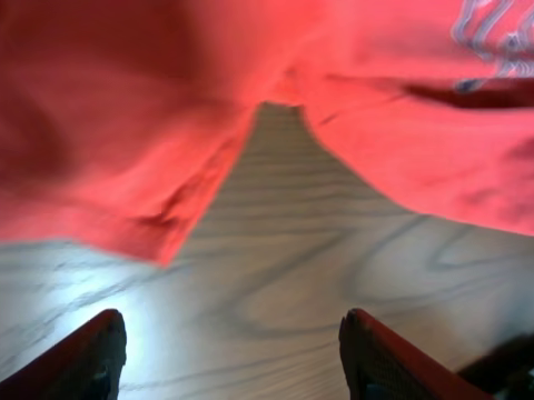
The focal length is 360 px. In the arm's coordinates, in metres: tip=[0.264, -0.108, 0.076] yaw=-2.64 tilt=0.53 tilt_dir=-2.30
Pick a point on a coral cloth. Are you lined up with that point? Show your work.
Coral cloth: at (66, 107)
Going straight down, the gripper lands at: (147, 231)
Offset right in the image ≈ -0.029 m
Offset up in the image ≈ 0.056 m
Image right, in the arm's axes = (cos(yaw), sin(yaw)) = (cos(-2.64), sin(-2.64)) = (-0.877, -0.481)
Image up, in the arm's axes = (-sin(yaw), cos(yaw)) = (0.481, -0.877)
Move = offset right × image right + offset up × image up = -0.029 × (-0.877, -0.481) + 0.056 × (0.481, -0.877) = (0.052, -0.035) m
New position = tip + move = (0.264, -0.108) + (0.052, -0.035) = (0.316, -0.143) m
Length of the move = √(0.052² + (-0.035)²) = 0.063 m
Lined up (within 0.02 m)? 0.063 ≥ 0.02, so no
